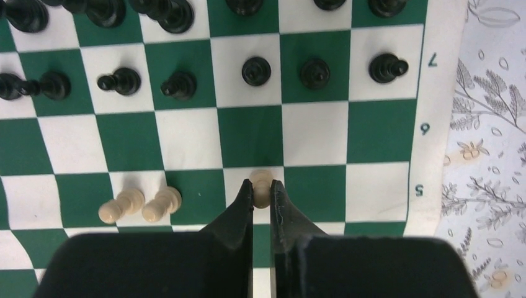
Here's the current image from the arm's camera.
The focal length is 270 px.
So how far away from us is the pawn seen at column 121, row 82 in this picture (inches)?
5.6 in
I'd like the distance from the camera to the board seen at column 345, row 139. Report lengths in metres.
0.154 m
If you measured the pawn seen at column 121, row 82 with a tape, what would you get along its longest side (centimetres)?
2.2 cm
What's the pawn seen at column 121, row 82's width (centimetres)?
1.4 cm
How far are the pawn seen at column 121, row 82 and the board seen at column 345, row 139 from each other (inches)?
5.0 in
